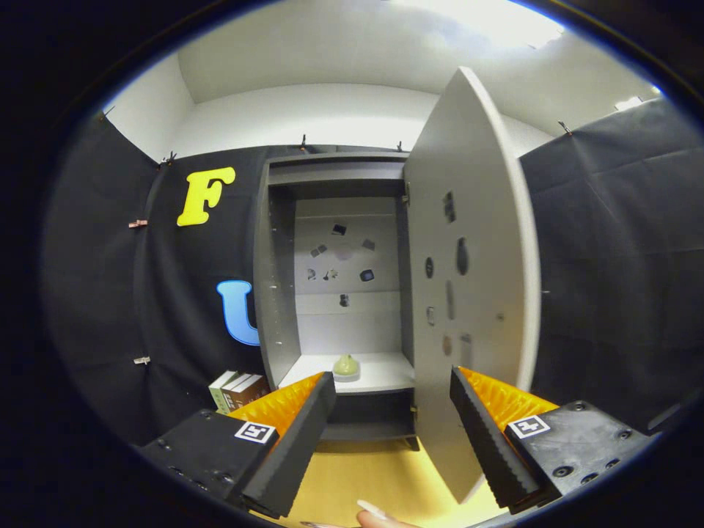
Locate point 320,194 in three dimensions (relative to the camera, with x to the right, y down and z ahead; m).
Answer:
(-0.105, -0.247, 0.722)

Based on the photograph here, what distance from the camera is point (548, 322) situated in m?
0.78

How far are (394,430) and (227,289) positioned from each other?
2.619 ft

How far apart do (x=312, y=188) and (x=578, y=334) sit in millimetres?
1185

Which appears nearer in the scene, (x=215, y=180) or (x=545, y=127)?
(x=215, y=180)

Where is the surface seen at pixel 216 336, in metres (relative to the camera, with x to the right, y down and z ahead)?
(-0.559, 0.317, 0.820)

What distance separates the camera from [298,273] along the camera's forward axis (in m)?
0.78

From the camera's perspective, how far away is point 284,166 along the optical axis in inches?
22.24

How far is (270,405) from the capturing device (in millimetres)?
96

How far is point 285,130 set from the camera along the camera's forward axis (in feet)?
3.60

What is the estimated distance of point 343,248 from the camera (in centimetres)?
78.7

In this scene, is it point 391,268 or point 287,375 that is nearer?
point 287,375

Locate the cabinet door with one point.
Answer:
[471, 279]

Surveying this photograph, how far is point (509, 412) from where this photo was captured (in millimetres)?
70

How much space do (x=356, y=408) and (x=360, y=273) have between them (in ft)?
1.61

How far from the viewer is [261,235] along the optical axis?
1.771ft

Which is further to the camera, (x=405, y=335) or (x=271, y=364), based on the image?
(x=405, y=335)

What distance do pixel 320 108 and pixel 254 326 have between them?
1.37 m
